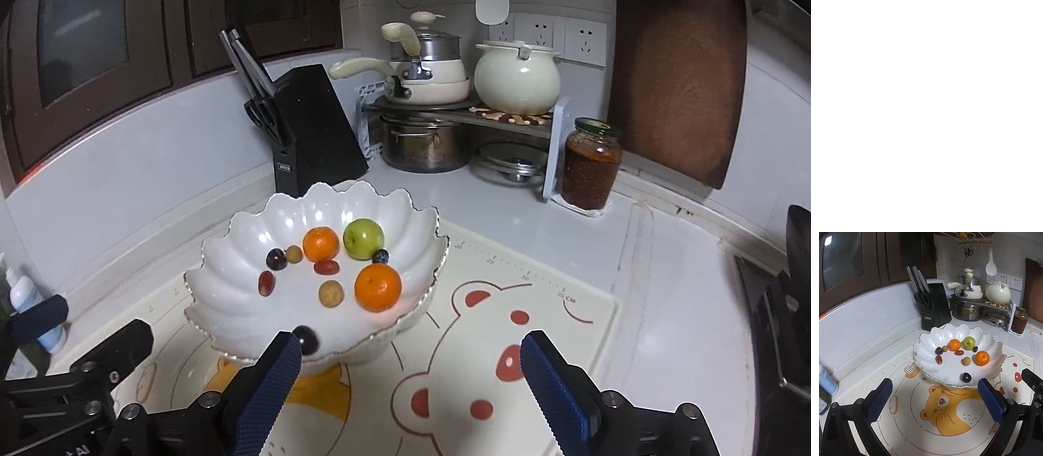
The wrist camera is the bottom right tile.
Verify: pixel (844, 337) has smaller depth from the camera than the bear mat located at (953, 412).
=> nope
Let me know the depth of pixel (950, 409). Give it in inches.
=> Maybe 8.6 inches.
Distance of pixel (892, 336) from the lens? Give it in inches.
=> I'd say 18.3 inches.
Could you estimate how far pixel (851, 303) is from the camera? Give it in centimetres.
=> 28.4 centimetres or so.
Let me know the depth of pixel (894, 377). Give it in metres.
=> I'd say 0.316 metres.
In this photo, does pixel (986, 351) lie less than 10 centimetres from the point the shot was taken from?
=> nope
